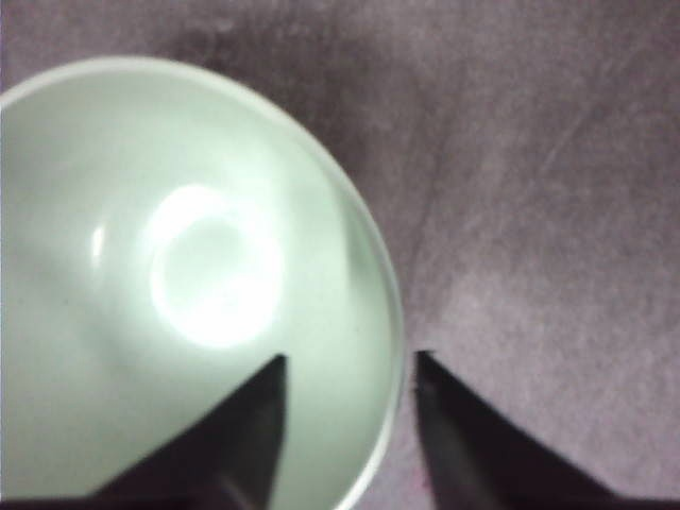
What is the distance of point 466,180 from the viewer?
0.16 meters

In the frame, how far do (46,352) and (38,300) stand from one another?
1.7 cm

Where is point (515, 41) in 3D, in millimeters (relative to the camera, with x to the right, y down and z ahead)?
(52, -66, 150)

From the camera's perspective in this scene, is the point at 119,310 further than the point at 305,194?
Yes

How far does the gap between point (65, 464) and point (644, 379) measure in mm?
187

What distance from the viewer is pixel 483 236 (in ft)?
0.53

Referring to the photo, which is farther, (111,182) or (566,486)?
(111,182)

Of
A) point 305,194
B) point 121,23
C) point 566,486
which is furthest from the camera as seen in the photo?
point 121,23

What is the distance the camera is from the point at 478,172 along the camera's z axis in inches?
6.20

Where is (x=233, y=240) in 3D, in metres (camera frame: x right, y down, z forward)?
(-0.041, -0.005, 0.168)

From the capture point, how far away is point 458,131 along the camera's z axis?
0.513 feet

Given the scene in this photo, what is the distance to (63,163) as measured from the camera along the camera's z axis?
145mm

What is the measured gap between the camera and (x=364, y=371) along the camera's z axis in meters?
0.13

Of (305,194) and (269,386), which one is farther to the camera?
(305,194)

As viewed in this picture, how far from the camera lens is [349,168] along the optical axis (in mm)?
163

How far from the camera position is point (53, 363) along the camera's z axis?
0.524 feet

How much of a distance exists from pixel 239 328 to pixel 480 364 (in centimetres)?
8.6

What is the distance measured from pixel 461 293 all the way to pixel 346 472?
0.07 meters

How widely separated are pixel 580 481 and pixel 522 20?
0.436 feet

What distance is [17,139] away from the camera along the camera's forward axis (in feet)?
0.43

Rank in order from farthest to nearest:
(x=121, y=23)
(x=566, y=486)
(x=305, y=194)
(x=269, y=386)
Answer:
1. (x=121, y=23)
2. (x=305, y=194)
3. (x=269, y=386)
4. (x=566, y=486)

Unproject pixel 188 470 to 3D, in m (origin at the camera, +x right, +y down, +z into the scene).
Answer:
(-0.024, 0.033, 0.073)
